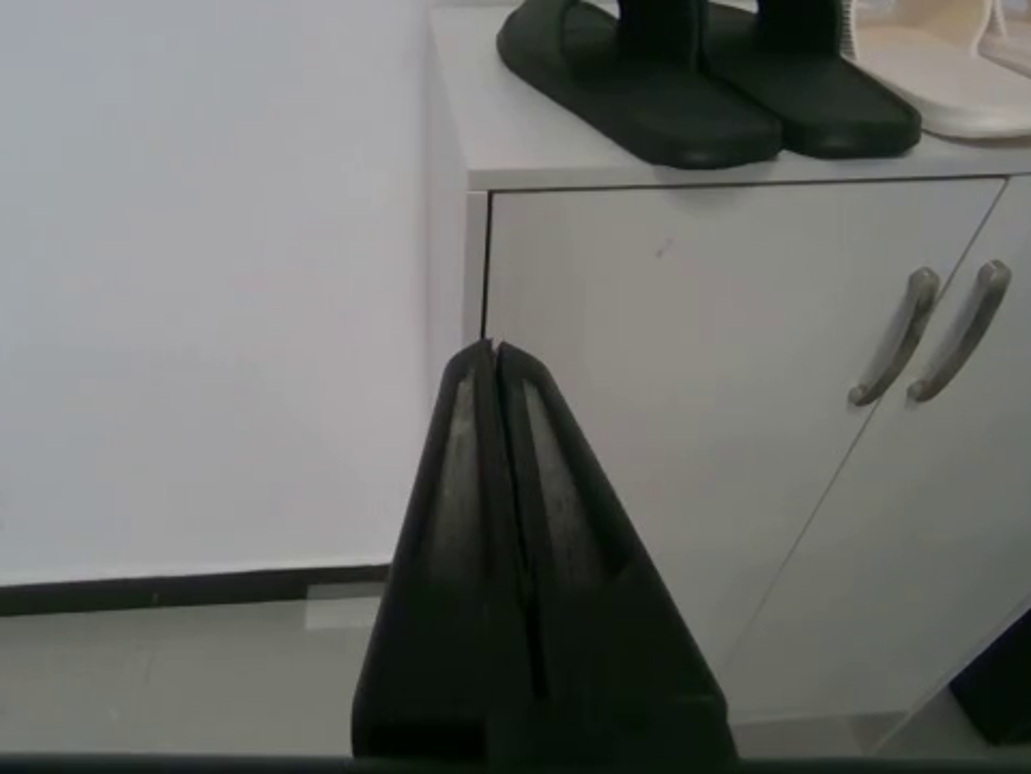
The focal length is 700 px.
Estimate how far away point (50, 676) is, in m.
0.855
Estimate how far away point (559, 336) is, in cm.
34.1
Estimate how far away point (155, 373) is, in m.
0.677
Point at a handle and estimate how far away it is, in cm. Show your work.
Position in the image: (995, 276)
Edges: (923, 401), (1004, 264)
Size in pixels = √((1004 - 923)² + (401 - 264)²) = 159 px
Actual size ≈ 8.4 cm
Distance = focal length · actual size / size in pixels = 700 · 8.4 / 159 = 37.0 cm
